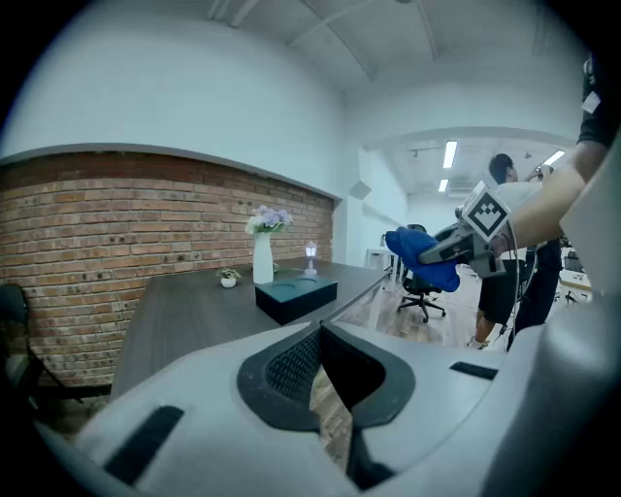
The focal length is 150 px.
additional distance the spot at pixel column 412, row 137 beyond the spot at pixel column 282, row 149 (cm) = 18.8
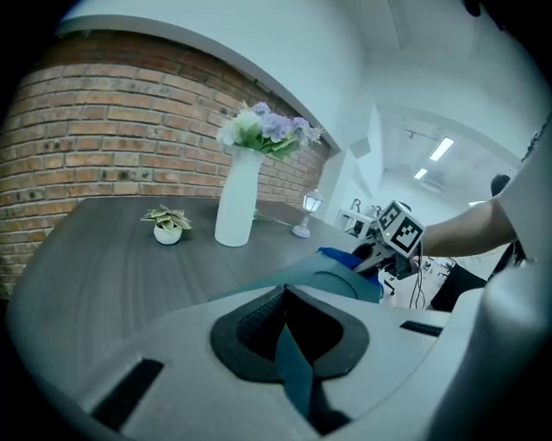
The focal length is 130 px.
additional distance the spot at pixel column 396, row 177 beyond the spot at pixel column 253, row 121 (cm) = 385.6
